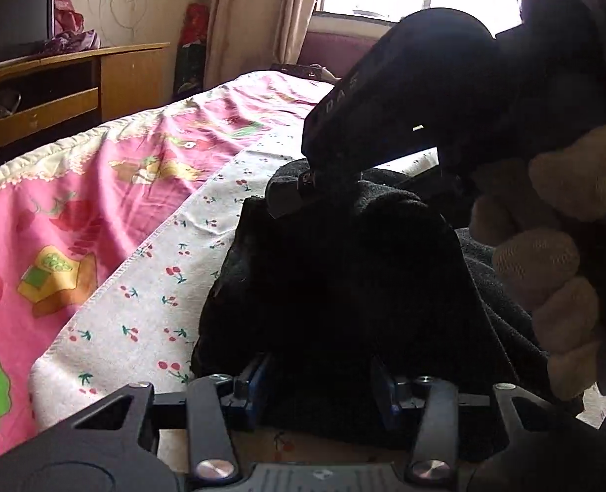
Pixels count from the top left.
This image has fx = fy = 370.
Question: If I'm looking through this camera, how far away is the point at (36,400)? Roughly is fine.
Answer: The distance between the lens and the point at (36,400) is 12 centimetres.

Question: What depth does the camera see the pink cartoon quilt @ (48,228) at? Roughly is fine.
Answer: The distance between the camera and the pink cartoon quilt @ (48,228) comes out to 27 centimetres.

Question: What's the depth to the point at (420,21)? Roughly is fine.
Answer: The camera depth at the point at (420,21) is 9 centimetres.

